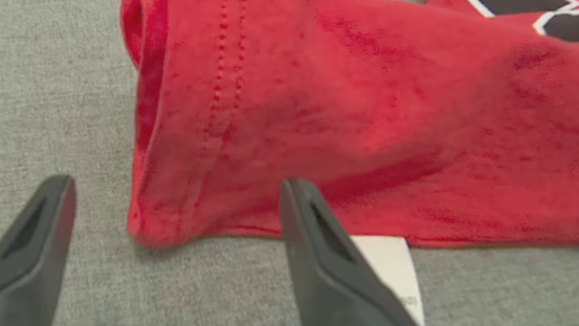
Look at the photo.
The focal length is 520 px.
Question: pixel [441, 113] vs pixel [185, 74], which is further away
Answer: Pixel [441, 113]

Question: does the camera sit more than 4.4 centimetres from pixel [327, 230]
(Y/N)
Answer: Y

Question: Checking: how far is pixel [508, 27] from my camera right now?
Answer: 15.5 centimetres

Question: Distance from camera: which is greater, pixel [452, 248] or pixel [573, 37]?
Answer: Pixel [573, 37]

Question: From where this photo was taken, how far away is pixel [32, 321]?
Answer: 7.3 centimetres

